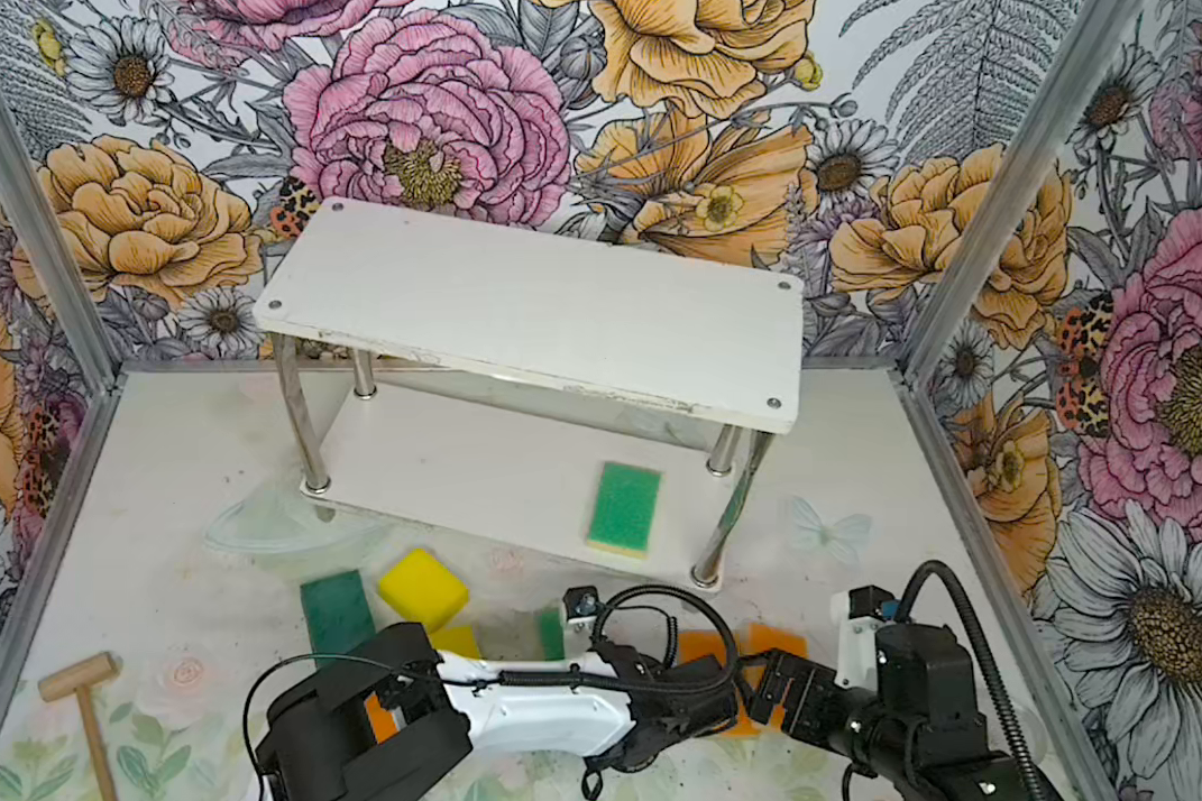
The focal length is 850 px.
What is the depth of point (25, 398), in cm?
107.7
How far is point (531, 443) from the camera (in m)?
1.087
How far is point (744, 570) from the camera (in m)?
1.022
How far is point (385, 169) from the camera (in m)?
1.049
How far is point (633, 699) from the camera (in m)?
0.642
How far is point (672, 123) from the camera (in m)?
1.008
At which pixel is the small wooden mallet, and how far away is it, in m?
(58, 681), 0.914 m
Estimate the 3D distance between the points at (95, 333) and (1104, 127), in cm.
127.0
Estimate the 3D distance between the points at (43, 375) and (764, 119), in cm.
96.8
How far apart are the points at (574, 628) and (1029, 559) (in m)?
0.617
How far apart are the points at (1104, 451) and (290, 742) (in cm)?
90.2
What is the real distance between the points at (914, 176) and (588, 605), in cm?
70.0
